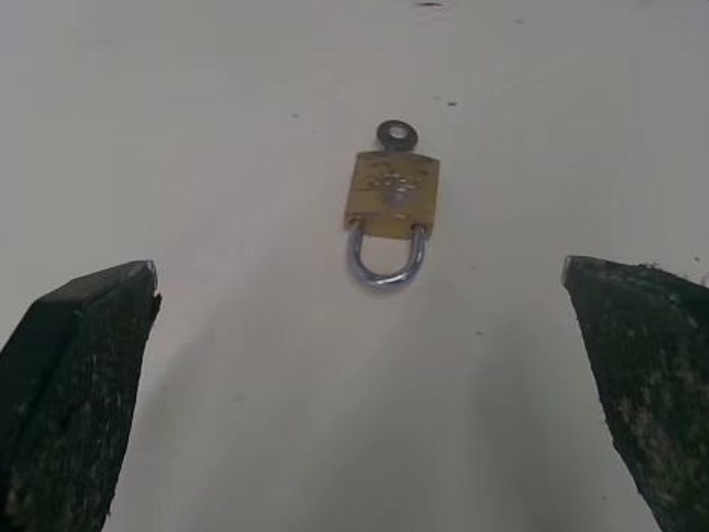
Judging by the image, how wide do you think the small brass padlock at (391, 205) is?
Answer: 2.3 centimetres
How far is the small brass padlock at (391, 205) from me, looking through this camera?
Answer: 15.4 centimetres
